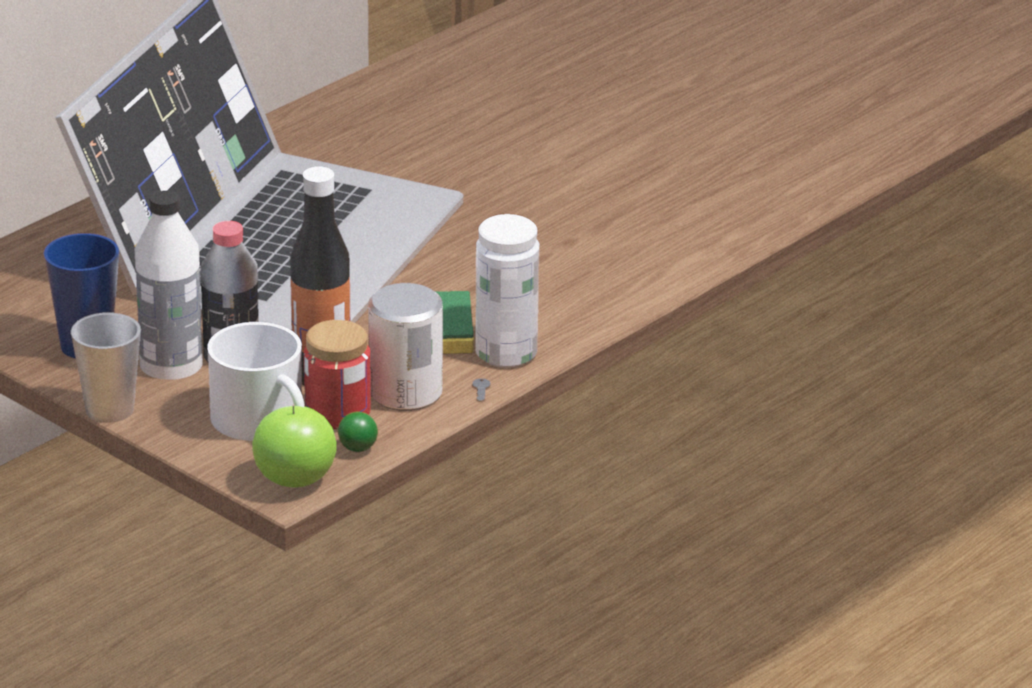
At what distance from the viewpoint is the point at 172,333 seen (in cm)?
396.9

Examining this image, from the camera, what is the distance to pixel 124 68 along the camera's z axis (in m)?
4.157

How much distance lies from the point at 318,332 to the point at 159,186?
1.218ft

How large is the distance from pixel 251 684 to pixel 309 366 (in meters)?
1.123

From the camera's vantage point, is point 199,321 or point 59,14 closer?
point 199,321

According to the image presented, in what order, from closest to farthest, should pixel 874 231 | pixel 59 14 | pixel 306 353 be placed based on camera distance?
pixel 306 353
pixel 59 14
pixel 874 231

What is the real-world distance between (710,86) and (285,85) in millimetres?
1088

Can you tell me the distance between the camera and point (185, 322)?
156.26 inches

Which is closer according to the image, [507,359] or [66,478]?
[507,359]

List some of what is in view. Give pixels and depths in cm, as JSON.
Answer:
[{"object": "laptop", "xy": [229, 165], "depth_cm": 429.8}, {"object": "jar", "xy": [507, 291], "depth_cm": 397.0}]

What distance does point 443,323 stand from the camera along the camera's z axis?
4.050m

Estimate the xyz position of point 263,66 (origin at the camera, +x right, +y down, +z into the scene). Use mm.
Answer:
(-350, -385, 5451)

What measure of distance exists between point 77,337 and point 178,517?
1.362m

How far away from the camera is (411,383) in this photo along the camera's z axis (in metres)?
3.930

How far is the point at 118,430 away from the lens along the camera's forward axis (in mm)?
3913

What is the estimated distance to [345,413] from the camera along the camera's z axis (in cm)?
390.5

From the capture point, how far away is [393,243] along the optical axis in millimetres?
4216

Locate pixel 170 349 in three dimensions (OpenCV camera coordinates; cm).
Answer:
(-34.9, 0.5, 397.8)
